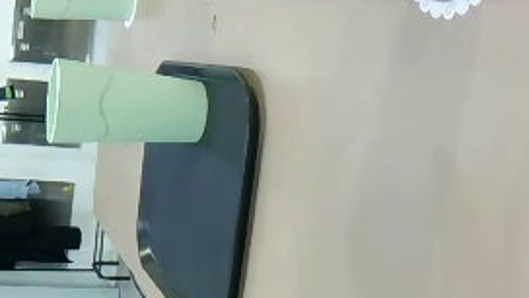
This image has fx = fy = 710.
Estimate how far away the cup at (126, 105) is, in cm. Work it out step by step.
Real size ≈ 7.0 cm
Opposite edges: (124, 141), (129, 71)
Size in the image = sqrt((129 - 124)^2 + (141 - 71)^2) = 70 px
Depth = focal length * real size / size in the image = 710 * 7.0 / 70 = 71.0 cm
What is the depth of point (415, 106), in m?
0.393
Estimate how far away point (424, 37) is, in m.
0.383
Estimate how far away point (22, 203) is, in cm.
445.6
